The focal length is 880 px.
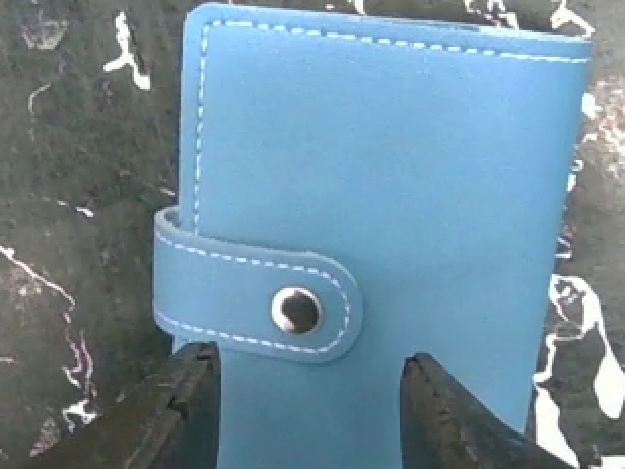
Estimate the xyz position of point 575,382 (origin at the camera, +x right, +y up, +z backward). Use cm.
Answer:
(5.9, -3.3, -19.5)

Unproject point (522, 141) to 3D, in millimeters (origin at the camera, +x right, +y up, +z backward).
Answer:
(37, 16, -156)

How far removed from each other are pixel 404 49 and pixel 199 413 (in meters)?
0.070

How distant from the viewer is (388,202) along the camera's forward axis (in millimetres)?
160

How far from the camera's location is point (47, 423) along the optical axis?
0.696 feet

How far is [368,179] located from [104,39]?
0.066m

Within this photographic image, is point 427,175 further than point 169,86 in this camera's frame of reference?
No

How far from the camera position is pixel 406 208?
0.160 meters

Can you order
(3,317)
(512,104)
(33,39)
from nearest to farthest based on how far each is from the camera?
(512,104) → (33,39) → (3,317)

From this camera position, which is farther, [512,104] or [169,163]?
[169,163]

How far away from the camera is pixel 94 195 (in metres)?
0.193

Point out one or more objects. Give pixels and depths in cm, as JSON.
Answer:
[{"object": "holder", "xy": [388, 177], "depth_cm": 15.8}]

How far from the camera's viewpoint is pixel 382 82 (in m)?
0.153

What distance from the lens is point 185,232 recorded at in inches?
6.57

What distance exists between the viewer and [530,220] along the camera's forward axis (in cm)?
16.1

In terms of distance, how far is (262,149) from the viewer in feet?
0.521

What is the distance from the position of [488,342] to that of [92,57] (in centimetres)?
9.9

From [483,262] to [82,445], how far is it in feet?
0.288
